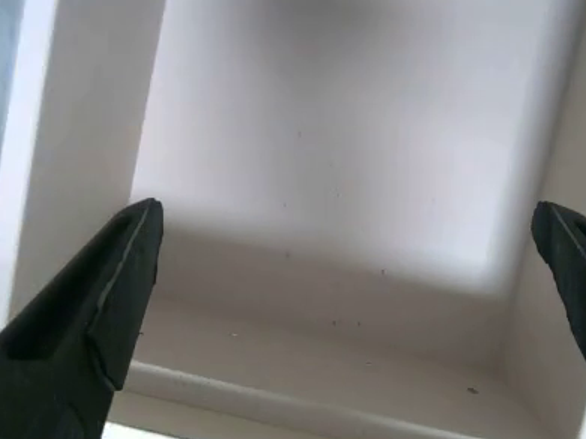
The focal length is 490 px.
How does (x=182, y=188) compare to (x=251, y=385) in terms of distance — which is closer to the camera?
(x=251, y=385)

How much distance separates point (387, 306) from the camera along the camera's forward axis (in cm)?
38.2

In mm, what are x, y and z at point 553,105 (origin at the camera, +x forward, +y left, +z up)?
(363, -197, 86)

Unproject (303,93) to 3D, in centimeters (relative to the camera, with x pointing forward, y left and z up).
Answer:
(38.5, -0.8, 9.8)

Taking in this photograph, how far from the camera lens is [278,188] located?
1.272 feet

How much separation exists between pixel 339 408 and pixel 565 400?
133 mm

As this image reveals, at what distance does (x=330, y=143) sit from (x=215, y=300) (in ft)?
0.505

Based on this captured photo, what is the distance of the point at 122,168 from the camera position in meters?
0.386

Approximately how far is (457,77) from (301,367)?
242mm

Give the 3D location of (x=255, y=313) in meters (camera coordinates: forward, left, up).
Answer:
(0.391, 0.029, -0.075)

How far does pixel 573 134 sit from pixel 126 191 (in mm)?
336

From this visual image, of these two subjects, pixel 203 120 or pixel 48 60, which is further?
pixel 203 120

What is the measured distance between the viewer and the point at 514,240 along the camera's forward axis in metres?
0.369

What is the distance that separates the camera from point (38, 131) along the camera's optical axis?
284 millimetres

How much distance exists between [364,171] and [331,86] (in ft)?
0.233

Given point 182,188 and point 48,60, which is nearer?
point 48,60

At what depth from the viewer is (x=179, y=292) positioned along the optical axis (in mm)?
396

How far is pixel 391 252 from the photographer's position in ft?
1.243

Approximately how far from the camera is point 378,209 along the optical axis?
37.9 cm

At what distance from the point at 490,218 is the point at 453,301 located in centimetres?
7.1

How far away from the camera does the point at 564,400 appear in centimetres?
28.0
